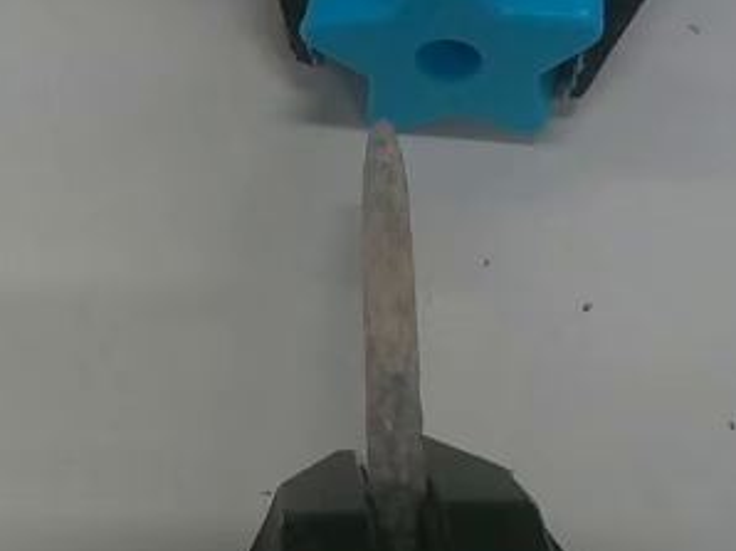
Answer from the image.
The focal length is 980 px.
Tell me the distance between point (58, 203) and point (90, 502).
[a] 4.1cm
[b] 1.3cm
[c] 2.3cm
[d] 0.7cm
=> a
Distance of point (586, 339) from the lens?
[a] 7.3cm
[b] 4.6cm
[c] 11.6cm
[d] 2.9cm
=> c
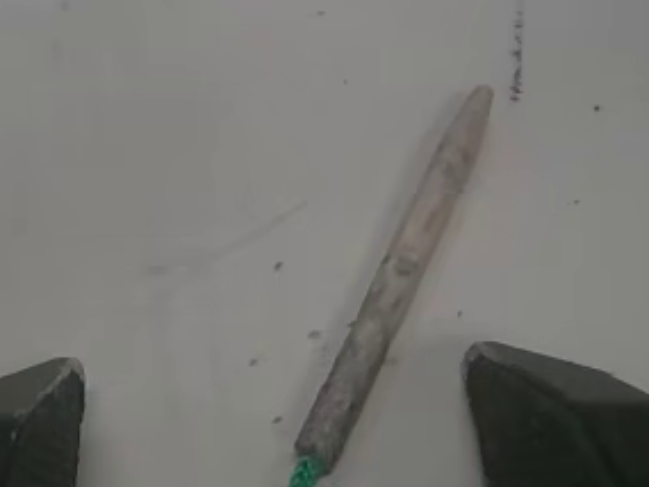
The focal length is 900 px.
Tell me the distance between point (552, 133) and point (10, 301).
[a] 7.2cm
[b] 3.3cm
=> a
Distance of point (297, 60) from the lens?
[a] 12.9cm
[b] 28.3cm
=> a
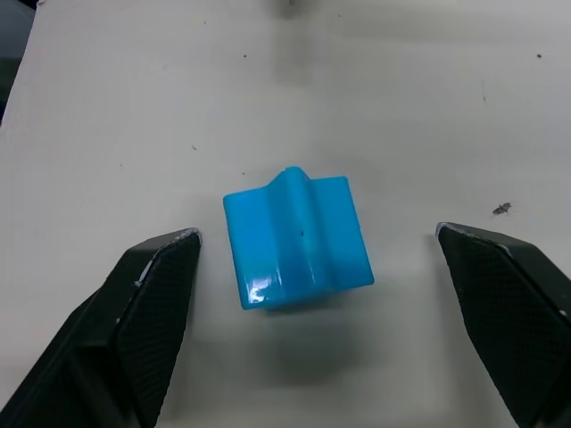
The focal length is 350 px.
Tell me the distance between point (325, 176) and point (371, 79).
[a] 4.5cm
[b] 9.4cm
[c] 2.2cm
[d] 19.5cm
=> a
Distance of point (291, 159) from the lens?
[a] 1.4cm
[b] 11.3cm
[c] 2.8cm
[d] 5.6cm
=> b
